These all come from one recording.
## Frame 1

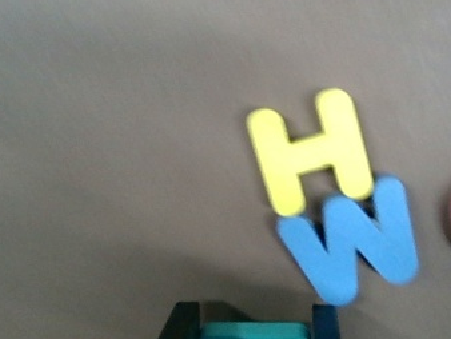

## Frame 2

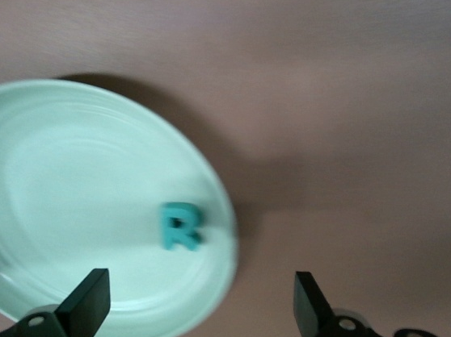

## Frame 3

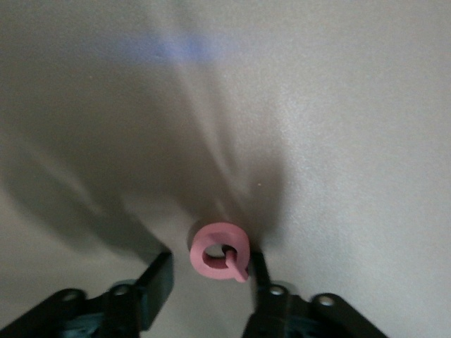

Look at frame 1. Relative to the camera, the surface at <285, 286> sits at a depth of 16.2 cm.
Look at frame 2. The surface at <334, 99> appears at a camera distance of 18.3 cm.
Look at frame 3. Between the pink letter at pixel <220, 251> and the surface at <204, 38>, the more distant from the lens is the pink letter at pixel <220, 251>.
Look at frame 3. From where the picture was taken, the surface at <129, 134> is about 12.2 cm away.
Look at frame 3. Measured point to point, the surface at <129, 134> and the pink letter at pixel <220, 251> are 7.8 cm apart.
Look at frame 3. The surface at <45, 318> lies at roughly 9.5 cm from the camera.
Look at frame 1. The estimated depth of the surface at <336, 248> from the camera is 14.9 cm.
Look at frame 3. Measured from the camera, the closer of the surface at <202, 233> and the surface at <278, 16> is the surface at <278, 16>.
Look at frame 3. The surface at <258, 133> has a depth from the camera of 12.4 cm.
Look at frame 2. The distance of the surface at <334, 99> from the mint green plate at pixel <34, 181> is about 20.2 cm.
